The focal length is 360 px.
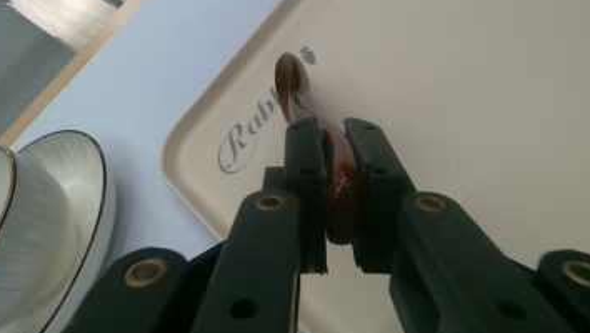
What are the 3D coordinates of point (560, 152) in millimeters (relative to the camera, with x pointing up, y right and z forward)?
(6, 115, 151)

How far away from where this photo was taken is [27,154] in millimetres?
300

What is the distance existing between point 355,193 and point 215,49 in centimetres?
25.3

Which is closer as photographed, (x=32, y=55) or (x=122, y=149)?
(x=122, y=149)

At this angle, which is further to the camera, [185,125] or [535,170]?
[185,125]

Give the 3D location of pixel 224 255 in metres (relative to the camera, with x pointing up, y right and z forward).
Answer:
(-0.015, -0.012, 0.063)

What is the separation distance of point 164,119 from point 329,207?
23.6 cm

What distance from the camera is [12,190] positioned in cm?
19.7

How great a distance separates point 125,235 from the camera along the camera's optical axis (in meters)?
0.251

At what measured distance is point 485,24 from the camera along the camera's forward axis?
0.195 metres

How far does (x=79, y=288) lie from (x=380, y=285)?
167 mm

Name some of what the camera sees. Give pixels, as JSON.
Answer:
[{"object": "small dark brown spoon", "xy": [302, 100]}]

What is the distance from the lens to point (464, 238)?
0.216 ft

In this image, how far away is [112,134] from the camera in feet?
1.037

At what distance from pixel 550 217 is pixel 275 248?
0.132 metres

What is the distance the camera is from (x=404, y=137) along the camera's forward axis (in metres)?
0.187

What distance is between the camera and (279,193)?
8.2cm

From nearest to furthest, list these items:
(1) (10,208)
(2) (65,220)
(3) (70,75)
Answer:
(1) (10,208) < (2) (65,220) < (3) (70,75)
